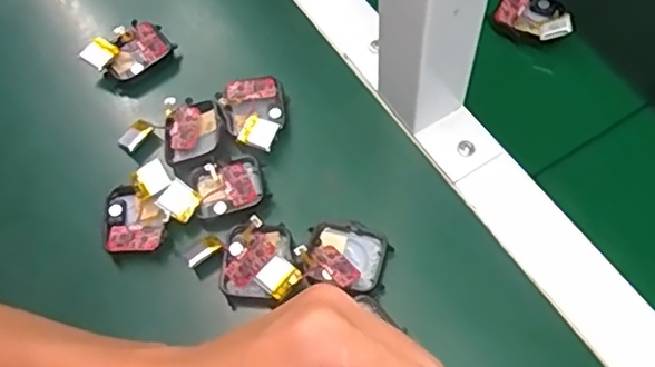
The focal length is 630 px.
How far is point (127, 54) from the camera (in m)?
0.415
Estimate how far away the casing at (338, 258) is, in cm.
35.1
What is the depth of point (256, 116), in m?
0.387
